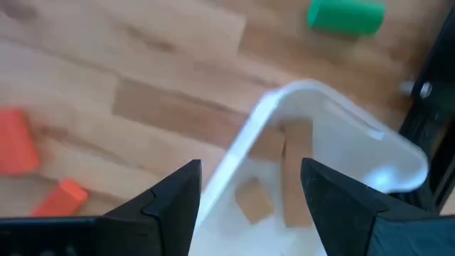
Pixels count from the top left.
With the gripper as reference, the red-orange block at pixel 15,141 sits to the left.
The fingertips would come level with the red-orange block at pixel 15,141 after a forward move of 0.10 m.
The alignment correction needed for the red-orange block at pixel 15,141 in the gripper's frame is 0.21 m left and 0.03 m down.
